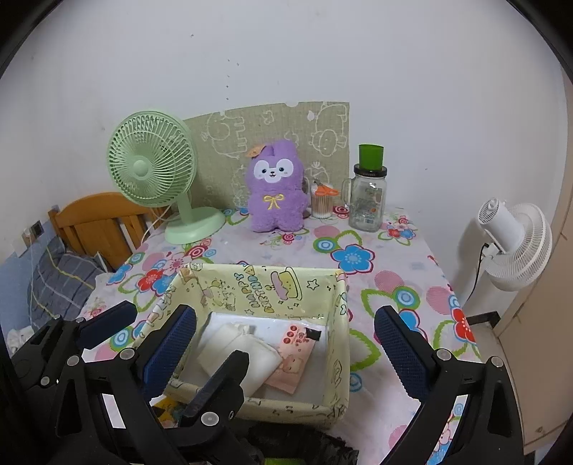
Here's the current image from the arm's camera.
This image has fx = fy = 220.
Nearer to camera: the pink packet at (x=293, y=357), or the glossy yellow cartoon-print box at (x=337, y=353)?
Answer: The glossy yellow cartoon-print box is the nearer one.
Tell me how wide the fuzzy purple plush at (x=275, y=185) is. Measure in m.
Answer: Best guess: 0.124 metres.
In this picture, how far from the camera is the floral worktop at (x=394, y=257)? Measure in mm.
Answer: About 389 millimetres from the camera.
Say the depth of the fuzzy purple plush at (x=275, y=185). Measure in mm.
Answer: It's about 469 millimetres away.
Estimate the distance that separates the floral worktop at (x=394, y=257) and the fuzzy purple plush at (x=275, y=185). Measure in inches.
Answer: That's roughly 11.4 inches.
